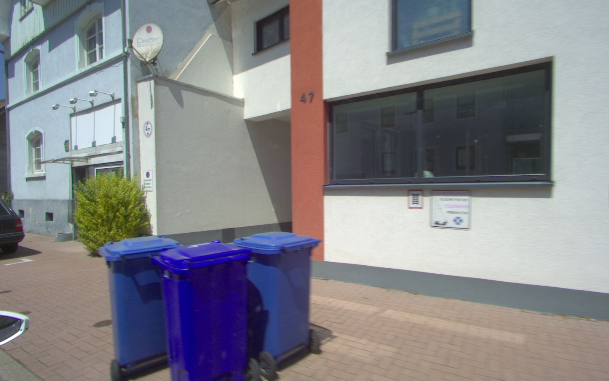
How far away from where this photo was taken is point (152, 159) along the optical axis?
784 cm

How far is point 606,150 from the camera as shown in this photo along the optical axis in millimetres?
3297

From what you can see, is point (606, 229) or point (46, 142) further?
point (46, 142)

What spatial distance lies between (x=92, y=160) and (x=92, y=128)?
2.93 feet

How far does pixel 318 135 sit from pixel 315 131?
10 cm

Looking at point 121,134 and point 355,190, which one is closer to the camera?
point 355,190

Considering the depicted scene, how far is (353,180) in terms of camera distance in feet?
20.4

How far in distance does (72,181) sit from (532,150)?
13220mm

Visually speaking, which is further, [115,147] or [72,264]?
[115,147]

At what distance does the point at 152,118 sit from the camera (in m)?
7.81

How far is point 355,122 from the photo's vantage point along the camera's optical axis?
20.6 feet

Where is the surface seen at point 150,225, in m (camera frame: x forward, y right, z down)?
(7.97, -3.95, 0.72)

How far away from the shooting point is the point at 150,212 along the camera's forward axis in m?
7.96

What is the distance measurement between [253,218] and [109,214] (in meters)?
4.18

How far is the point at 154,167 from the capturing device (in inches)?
308

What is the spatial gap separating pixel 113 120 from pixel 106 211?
8.90 ft

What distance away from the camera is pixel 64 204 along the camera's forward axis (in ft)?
33.6

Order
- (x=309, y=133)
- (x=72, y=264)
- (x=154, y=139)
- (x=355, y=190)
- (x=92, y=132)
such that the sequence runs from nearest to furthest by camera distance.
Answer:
(x=355, y=190)
(x=309, y=133)
(x=72, y=264)
(x=154, y=139)
(x=92, y=132)

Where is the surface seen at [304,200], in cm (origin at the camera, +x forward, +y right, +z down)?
(536, -2, 7)

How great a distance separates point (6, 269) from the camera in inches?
248

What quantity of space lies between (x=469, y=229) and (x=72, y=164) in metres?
11.3

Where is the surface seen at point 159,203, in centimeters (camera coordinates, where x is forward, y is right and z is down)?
(782, -365, 18)

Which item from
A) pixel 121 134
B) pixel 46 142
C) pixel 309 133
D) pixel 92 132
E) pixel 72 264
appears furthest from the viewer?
pixel 46 142
